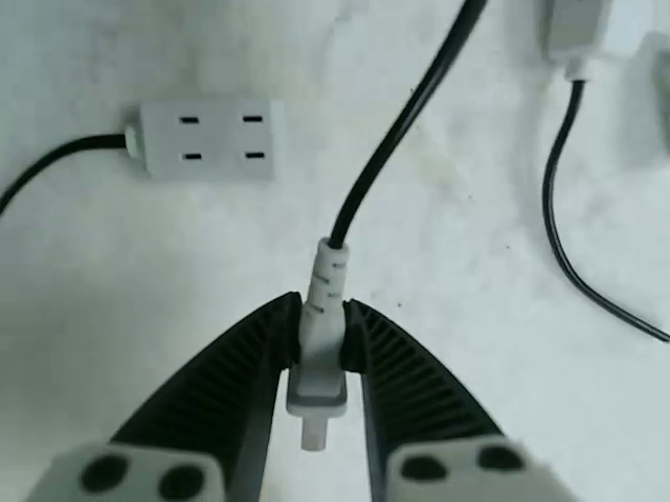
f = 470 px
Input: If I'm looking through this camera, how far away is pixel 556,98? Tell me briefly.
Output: Depth: 18.2 centimetres.
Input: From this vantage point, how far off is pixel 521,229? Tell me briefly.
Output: Roughly 19.2 centimetres.
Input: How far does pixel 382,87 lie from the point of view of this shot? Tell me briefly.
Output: Somewhere near 18.0 centimetres.
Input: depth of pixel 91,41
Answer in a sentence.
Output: That's 17.6 centimetres.
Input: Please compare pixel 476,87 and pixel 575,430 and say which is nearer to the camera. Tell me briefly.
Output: Closer: pixel 476,87
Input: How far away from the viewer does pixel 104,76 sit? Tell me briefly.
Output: Estimated at 17.8 centimetres.
